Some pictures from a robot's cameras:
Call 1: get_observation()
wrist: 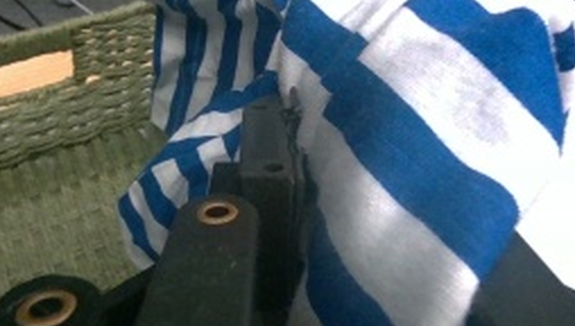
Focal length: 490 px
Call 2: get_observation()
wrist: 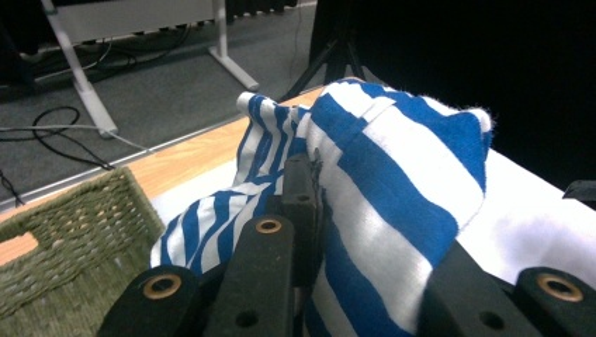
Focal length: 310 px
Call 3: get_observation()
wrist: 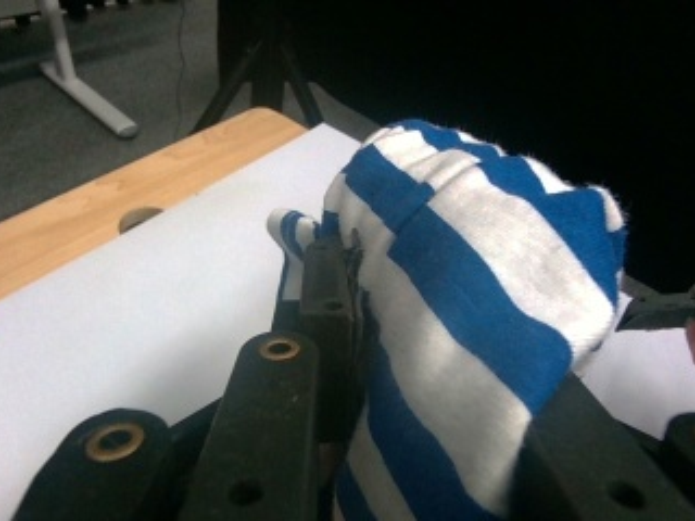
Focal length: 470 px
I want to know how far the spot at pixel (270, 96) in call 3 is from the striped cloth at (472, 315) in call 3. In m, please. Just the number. 1.597
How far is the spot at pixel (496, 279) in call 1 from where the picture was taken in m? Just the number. 0.067
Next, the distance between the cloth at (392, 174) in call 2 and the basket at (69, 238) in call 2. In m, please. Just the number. 0.318
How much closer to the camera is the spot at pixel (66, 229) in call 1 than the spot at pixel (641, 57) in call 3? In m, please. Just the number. 0.522
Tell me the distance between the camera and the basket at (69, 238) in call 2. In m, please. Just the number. 0.278
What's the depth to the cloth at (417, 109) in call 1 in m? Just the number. 0.072
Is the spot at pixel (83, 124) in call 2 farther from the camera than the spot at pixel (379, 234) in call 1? Yes.
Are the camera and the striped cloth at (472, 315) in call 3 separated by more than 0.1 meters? No.
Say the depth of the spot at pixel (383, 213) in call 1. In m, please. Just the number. 0.072
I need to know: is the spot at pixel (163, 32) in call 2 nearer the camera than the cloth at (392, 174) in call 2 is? No.
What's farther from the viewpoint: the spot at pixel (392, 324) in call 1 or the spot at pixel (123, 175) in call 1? spot at pixel (123, 175) in call 1
